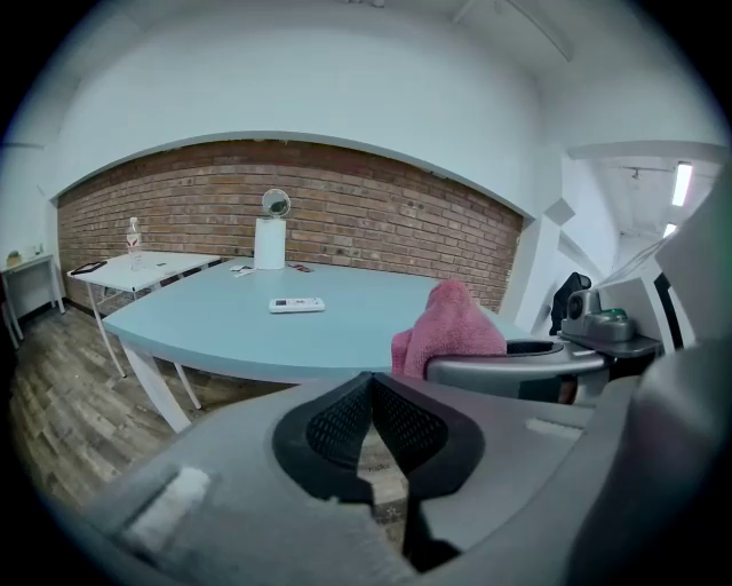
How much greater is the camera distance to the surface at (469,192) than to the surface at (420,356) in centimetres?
around 89.6 centimeters
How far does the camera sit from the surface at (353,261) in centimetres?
around 100.1 centimeters
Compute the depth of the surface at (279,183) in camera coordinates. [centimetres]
around 79.1 centimeters
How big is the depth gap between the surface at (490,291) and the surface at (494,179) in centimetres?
around 41.4 centimeters
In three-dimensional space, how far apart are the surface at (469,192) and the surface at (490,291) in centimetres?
around 81.2 centimeters
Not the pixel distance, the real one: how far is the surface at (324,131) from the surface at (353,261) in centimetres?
around 71.0 centimeters
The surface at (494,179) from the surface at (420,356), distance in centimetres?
around 133.9 centimeters
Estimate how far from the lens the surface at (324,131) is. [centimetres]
around 64.7 centimeters
